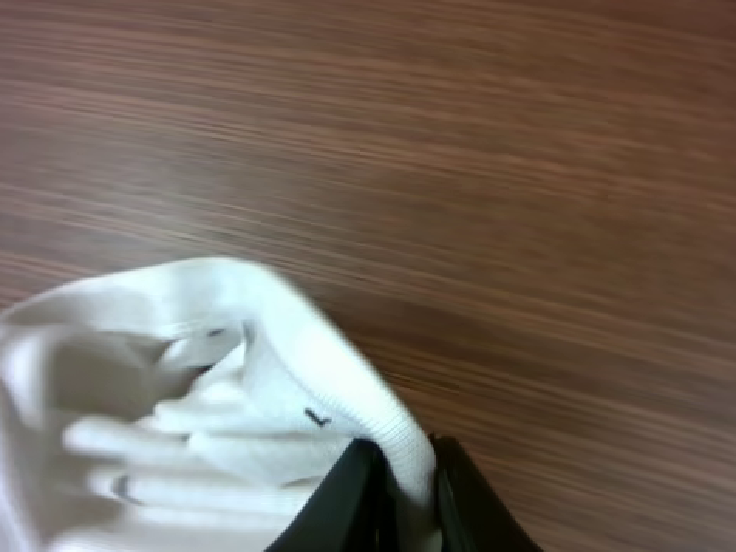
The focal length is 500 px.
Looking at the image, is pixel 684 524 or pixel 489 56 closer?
pixel 684 524

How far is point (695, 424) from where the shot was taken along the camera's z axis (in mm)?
137

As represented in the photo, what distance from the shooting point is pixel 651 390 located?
0.460 ft

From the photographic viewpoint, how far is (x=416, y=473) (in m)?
0.080

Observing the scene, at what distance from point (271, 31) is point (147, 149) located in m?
0.062

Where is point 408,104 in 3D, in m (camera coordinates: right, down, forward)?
(0.014, -0.058, 0.168)

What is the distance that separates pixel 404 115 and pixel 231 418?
4.28 inches

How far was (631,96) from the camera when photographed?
0.153 meters

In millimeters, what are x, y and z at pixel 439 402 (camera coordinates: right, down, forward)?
(22, 39, 153)

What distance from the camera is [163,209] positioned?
18.2 cm

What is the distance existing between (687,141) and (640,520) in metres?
0.114

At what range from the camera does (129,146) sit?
0.189m

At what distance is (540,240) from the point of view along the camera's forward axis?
6.02 inches

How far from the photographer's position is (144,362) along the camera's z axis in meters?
0.143

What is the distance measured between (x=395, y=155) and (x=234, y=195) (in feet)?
0.189

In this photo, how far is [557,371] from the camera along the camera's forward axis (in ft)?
0.481

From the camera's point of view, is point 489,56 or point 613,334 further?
point 489,56

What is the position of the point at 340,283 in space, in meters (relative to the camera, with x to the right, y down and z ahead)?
(-0.008, 0.002, 0.165)

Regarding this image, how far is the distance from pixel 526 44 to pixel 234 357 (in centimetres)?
13.6

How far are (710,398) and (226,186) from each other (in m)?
0.167
